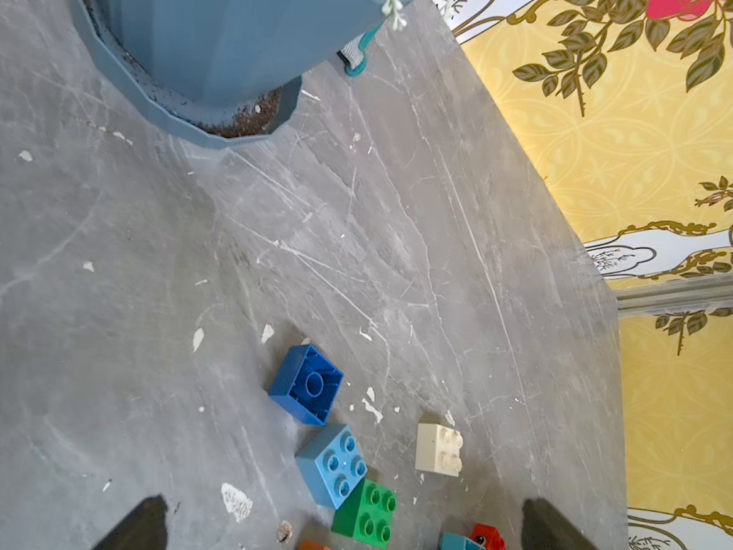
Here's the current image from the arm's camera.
Suppose the white brick near (436, 447) were carried across to the other side of the gripper. Would the gripper then be to the left of it, as the camera sees it? Answer: No
Seen through the back of a slide of this image, which side holds the plant pot near (214, 14), left or right? Answer: Right
